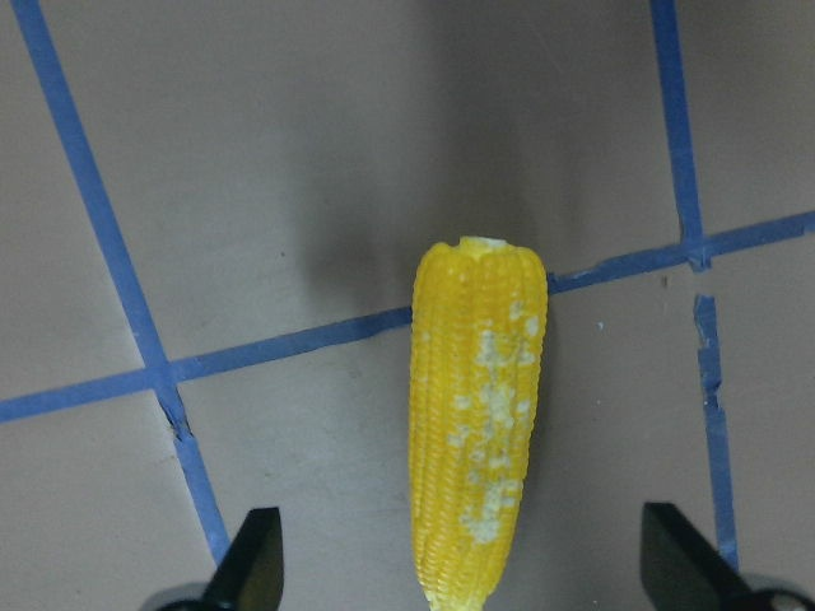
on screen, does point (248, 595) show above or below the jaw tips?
below

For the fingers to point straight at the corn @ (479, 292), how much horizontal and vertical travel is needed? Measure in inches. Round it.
right 0 inches, up 2 inches

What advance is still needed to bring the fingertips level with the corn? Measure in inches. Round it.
2 inches

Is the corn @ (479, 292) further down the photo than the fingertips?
no

